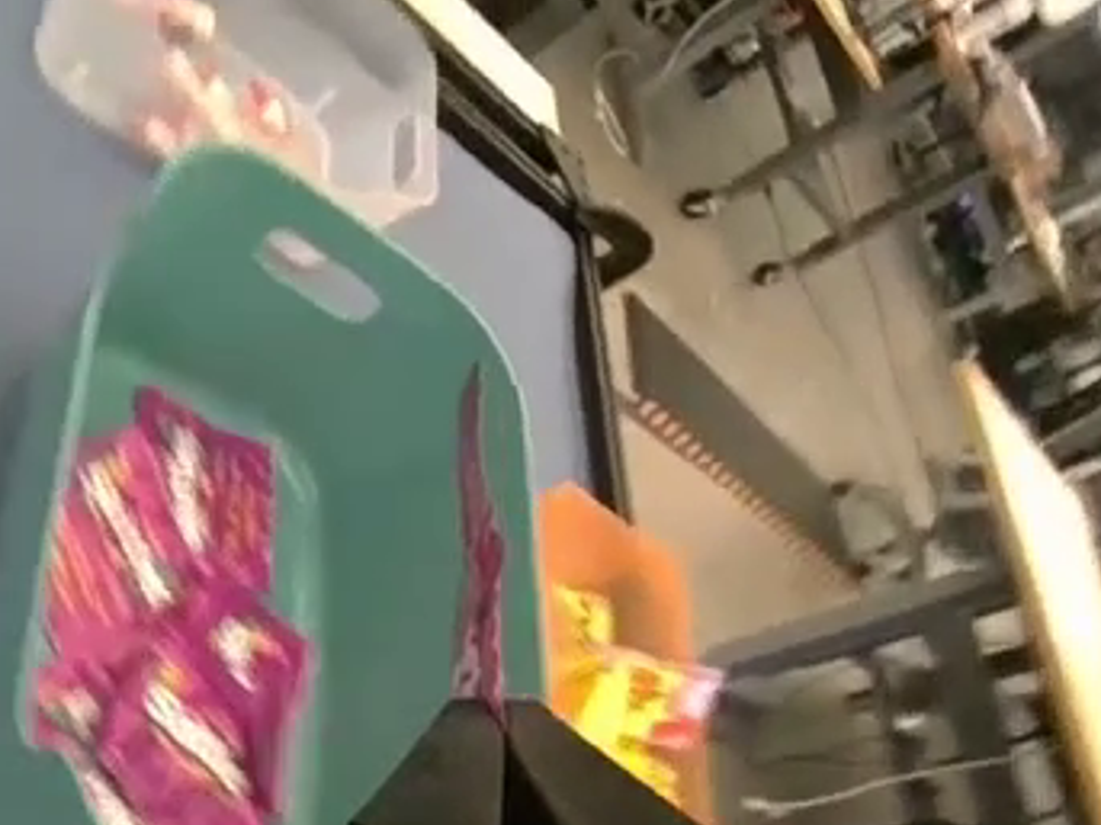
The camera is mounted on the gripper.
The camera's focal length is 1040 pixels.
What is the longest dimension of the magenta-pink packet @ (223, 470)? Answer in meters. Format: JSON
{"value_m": 0.084}
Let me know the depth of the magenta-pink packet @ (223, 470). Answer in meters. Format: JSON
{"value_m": 0.459}
